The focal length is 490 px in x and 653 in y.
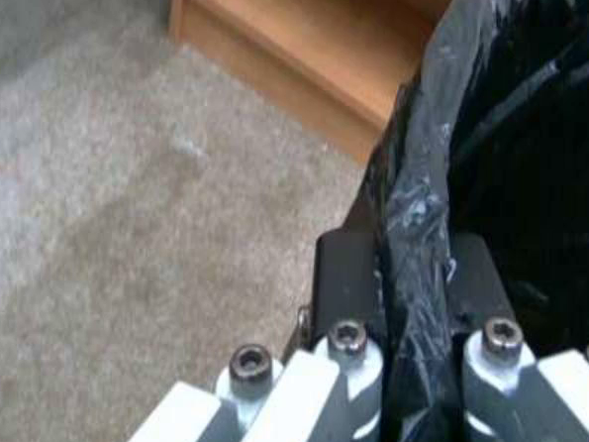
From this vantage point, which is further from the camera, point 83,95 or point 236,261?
point 83,95

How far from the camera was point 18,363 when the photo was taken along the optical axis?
0.374 metres

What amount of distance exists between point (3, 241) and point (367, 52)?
17.92 inches

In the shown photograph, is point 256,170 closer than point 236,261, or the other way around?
point 236,261

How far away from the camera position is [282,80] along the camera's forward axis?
62.0 cm

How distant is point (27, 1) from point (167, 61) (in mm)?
162

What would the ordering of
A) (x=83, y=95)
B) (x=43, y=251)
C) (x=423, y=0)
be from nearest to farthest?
(x=43, y=251)
(x=83, y=95)
(x=423, y=0)

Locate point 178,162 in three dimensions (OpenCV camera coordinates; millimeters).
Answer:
(-121, -47, 532)

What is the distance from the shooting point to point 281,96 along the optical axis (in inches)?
24.79

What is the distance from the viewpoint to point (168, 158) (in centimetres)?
53.0

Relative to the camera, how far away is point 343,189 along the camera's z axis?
58.6 centimetres

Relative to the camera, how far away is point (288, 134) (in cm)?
61.3

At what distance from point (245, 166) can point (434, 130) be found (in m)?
0.447

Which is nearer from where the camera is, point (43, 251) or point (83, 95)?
point (43, 251)

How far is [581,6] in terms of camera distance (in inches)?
6.54

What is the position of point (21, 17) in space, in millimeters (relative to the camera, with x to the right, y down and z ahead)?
(-305, -172, 577)

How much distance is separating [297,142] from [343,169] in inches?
2.52

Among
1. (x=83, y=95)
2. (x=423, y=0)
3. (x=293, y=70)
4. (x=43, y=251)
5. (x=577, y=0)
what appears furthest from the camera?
(x=423, y=0)

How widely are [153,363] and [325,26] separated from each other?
0.414m

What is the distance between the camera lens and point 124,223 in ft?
1.536

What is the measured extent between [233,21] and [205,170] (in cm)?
16.1

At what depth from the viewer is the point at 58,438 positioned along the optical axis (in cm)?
35.3

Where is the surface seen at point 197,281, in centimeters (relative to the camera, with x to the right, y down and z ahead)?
(-8.7, 4.2, 45.6)
